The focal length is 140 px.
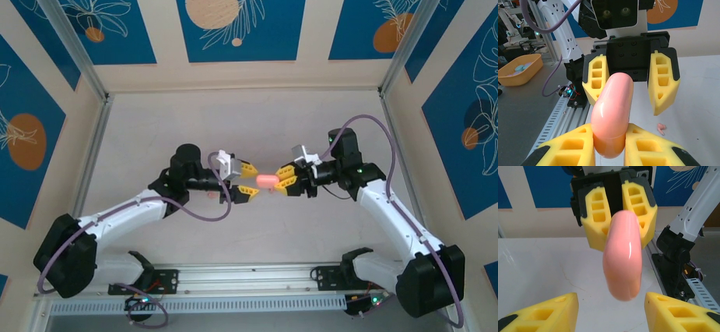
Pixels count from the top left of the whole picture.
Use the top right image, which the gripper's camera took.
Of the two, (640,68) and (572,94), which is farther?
(572,94)

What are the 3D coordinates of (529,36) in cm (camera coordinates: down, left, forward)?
(-43.6, 73.0, 125.4)

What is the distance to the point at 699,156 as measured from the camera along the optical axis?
0.307 metres

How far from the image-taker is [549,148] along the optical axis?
0.061 metres

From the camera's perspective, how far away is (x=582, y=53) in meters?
0.465

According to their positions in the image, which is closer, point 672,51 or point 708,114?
point 672,51

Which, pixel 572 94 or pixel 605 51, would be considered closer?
pixel 605 51

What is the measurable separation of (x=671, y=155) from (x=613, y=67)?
14.3cm

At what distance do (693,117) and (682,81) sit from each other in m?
0.183

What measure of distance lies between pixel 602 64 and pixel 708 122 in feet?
1.263

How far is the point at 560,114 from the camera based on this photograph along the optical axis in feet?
1.541

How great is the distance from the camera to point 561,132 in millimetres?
413

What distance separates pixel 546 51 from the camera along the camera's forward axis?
0.947 meters

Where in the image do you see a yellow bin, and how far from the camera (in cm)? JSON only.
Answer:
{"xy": [518, 69], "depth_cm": 74.9}

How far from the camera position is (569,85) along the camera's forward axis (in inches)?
23.20

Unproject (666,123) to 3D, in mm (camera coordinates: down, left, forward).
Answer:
(116, -167, 389)

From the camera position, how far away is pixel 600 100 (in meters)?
0.078

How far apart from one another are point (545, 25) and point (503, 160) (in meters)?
0.579

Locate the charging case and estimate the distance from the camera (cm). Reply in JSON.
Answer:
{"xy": [612, 107], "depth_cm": 7.2}
